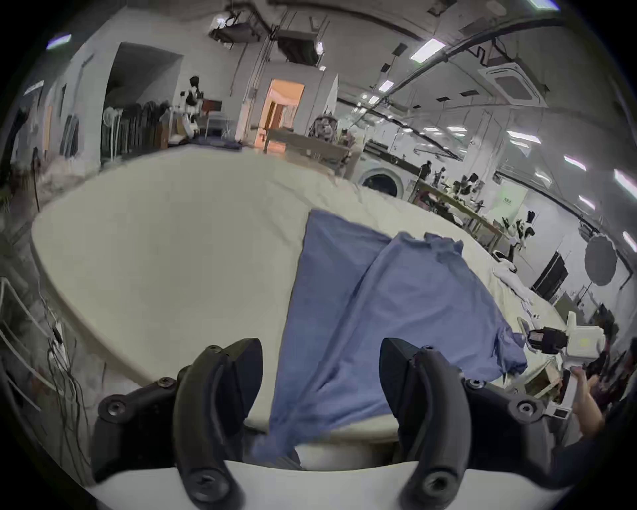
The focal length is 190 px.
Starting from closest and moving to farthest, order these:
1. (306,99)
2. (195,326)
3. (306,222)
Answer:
(195,326)
(306,222)
(306,99)

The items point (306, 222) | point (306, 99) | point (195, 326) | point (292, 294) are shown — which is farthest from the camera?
point (306, 99)

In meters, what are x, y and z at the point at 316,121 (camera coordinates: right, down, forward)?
(-0.021, -1.312, 1.548)

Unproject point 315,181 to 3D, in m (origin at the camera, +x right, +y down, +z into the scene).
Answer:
(-0.014, -0.330, 0.795)

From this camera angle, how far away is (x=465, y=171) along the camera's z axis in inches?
195.37

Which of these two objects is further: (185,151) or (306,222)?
(185,151)

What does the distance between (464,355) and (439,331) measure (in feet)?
0.25

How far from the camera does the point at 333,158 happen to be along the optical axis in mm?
1616

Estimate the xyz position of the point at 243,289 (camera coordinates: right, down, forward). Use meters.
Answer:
(-0.107, 0.048, 0.252)

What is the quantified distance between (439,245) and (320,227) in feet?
1.42

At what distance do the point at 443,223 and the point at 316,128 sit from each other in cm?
141.5

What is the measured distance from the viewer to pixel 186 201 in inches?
14.11

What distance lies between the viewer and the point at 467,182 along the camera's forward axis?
3.39 metres

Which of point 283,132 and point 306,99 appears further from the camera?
point 306,99

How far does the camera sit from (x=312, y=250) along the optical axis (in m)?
0.35

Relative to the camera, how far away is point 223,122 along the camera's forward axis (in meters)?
4.14

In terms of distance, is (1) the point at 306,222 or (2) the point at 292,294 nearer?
(2) the point at 292,294

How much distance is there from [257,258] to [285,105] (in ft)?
22.42

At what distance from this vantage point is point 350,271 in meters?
0.34

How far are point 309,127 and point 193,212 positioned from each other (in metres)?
6.42

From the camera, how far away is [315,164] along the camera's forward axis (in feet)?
6.42

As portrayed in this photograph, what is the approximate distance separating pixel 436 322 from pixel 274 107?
7.09 m

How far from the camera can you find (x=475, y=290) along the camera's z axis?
435mm
